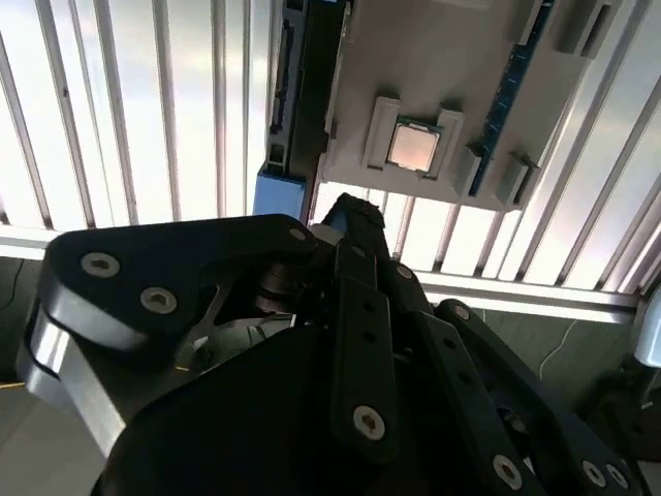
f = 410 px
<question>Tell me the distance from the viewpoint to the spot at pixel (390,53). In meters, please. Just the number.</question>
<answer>0.278</answer>
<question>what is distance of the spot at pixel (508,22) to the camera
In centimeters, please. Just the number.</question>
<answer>26.5</answer>
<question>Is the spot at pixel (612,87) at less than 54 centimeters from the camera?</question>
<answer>Yes</answer>
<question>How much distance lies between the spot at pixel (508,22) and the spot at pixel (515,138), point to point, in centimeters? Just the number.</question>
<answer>8.2</answer>
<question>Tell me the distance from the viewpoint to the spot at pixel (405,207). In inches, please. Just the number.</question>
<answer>13.9</answer>
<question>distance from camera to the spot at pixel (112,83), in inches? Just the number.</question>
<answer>12.0</answer>
